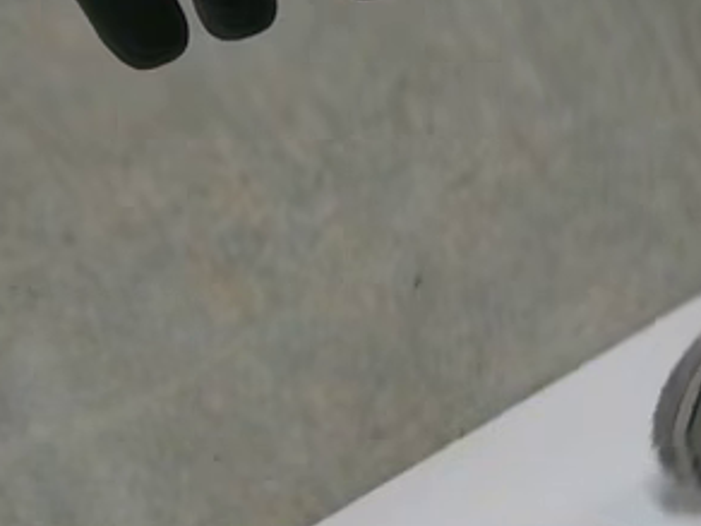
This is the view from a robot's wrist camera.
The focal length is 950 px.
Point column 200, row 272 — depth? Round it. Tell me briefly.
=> About 57 centimeters.
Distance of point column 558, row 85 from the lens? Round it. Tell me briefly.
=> It's roughly 57 centimeters from the lens.
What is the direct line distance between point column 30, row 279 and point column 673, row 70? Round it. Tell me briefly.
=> It's about 40 centimeters.
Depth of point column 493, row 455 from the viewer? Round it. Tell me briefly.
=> Somewhere near 54 centimeters.
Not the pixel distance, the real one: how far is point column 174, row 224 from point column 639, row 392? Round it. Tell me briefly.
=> It's about 28 centimeters.
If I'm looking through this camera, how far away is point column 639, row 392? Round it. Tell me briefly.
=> Depth: 51 centimeters.
